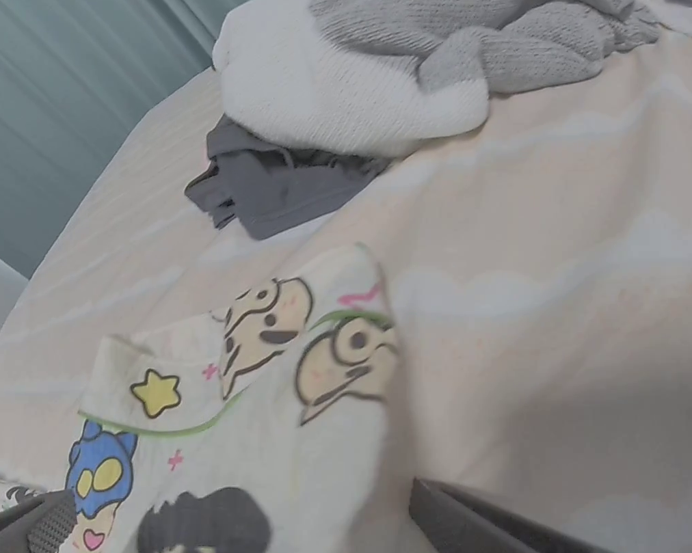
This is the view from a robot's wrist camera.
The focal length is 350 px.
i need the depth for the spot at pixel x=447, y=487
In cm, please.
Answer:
I'd say 8.0 cm.
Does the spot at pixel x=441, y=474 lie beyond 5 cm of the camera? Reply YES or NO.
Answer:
YES.
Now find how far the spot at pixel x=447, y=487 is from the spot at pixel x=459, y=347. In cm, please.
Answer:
Roughly 4.1 cm.
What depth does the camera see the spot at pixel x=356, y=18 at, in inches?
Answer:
Approximately 6.4 in.
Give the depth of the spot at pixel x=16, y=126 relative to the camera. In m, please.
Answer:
0.984 m from the camera.
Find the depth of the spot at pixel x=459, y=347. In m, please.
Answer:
The camera is 0.108 m from the spot at pixel x=459, y=347.
